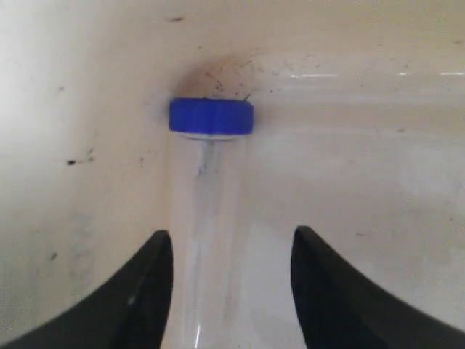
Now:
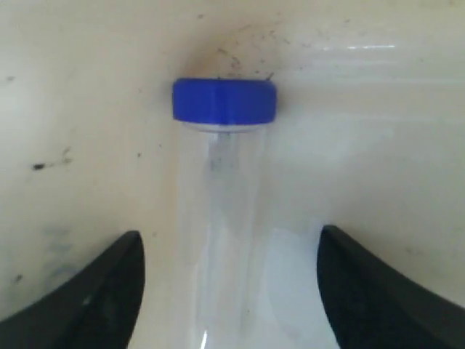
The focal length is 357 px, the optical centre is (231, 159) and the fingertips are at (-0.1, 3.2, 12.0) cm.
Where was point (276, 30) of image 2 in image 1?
[253, 61]
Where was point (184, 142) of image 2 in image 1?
[176, 149]
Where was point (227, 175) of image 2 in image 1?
[212, 178]
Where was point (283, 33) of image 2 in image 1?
[258, 63]
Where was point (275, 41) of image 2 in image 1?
[251, 69]
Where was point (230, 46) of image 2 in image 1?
[216, 71]
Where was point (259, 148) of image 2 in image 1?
[240, 156]
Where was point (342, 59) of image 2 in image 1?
[304, 85]
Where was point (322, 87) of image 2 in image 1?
[287, 106]
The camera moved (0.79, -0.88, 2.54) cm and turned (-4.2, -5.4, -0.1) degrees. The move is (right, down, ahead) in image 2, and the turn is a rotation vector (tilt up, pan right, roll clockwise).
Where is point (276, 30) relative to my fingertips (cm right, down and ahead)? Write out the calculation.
Match in image 1: (253, 61)
Lens distortion: small
With the camera's turn undone = (253, 61) rotated by (4.2, 5.4, 0.1) degrees = (288, 31)
Parallax in x = 288 − 276 = 12 px
Pixels from centre = 288 − 231 = 57 px
Depth = (focal length × move right − pixels from centre × move ahead) ÷ parallax = (357 × 0.79 − 57 × 2.54) ÷ 12 = (282.03 − 144.78) ÷ 12 = 137.25 ÷ 12 = 11.4 cm
Right of the camera = (x − centre x) × depth ÷ focal length = (276 − 231) × 11.4 ÷ 357 = 1.4 cm
Down from the camera = (y − centre y) × depth ÷ focal length = (30 − 159) × 11.4 ÷ 357 = -4.1 cm
Offset = (right, down, depth) − fingertips = (1.4, -4.1, 11.4) − (-0.1, 3.2, 12.0) = (1.5, -7.3, -0.6) cm
If I closed now, would that point be between the fingertips? no
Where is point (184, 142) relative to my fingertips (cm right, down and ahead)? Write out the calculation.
Match in image 1: (176, 149)
Lens distortion: small
With the camera's turn undone = (176, 149) rotated by (4.2, 5.4, 0.1) degrees = (210, 123)
Parallax in x = 210 − 184 = 26 px
Pixels from centre = 210 − 231 = -21 px
Depth = (focal length × move right − pixels from centre × move ahead) ÷ parallax = (357 × 0.79 − (-21) × 2.54) ÷ 26 = (282.03 − (-53.34)) ÷ 26 = 335.37 ÷ 26 = 12.9 cm
Right of the camera = (x − centre x) × depth ÷ focal length = (184 − 231) × 12.9 ÷ 357 = -1.7 cm
Down from the camera = (y − centre y) × depth ÷ focal length = (142 − 159) × 12.9 ÷ 357 = -0.6 cm
Offset = (right, down, depth) − fingertips = (-1.7, -0.6, 12.9) − (-0.1, 3.2, 12.0) = (-1.6, -3.8, 0.9) cm
If I closed now, would that point be between the fingertips? no
